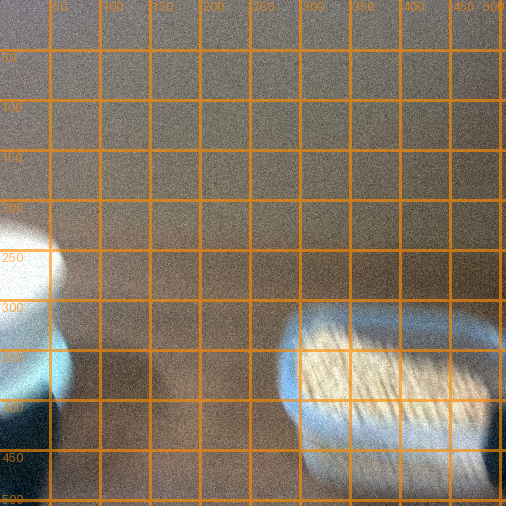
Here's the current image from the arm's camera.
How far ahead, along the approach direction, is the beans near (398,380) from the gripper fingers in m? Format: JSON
{"answer_m": 0.176}
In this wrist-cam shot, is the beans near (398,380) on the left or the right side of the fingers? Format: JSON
{"answer": "right"}
